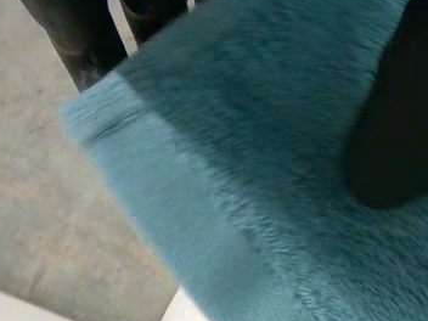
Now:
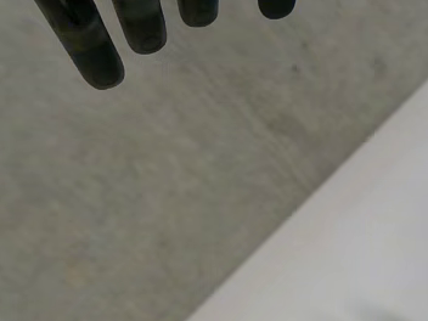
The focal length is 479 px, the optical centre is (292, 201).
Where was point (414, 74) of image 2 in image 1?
out of view
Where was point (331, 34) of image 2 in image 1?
out of view
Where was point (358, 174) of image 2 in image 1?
out of view
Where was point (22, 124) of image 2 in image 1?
out of view
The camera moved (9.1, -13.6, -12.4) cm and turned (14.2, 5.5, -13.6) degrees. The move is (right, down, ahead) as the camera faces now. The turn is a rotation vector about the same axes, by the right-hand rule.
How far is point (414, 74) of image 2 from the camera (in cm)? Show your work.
In image 1: out of view, so can't triangulate
Estimated depth ~ 75.8 cm
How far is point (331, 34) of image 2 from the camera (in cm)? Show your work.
In image 1: out of view, so can't triangulate
Estimated depth ~ 70.8 cm
